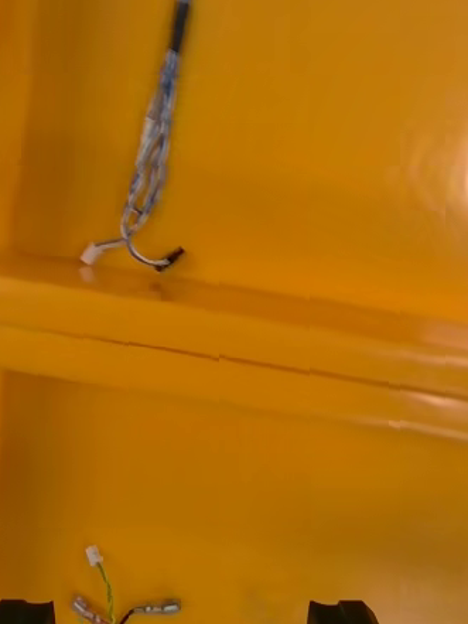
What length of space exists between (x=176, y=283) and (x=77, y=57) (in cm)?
10.1

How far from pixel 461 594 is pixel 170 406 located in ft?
0.548

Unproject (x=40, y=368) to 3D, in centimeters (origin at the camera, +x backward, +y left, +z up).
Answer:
(-17.7, 6.3, -1.8)

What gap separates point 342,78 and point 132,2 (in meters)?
0.090

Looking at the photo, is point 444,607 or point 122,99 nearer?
point 122,99

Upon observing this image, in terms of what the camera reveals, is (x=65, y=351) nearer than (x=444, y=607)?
Yes

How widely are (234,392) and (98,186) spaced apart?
11.0cm

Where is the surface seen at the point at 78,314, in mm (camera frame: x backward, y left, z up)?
(-176, 50, -1)

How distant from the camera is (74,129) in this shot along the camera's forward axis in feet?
0.758

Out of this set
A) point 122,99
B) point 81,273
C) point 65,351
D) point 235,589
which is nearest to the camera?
point 65,351

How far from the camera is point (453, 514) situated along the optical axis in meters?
0.262

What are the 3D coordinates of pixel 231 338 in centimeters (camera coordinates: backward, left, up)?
(-18.1, 0.1, -0.9)

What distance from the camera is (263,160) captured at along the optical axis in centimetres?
23.8

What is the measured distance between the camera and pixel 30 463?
243 millimetres

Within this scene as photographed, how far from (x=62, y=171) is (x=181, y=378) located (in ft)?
0.361

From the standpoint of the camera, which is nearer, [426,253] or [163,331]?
[163,331]

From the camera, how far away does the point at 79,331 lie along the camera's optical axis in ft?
0.580

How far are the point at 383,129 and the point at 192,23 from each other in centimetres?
8.9

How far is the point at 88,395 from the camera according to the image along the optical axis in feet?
0.793

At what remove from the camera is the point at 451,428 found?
0.190 metres

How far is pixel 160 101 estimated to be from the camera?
0.231 meters

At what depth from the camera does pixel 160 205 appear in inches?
9.31

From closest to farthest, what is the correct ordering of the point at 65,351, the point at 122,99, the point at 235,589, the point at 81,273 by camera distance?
the point at 65,351 < the point at 81,273 < the point at 122,99 < the point at 235,589
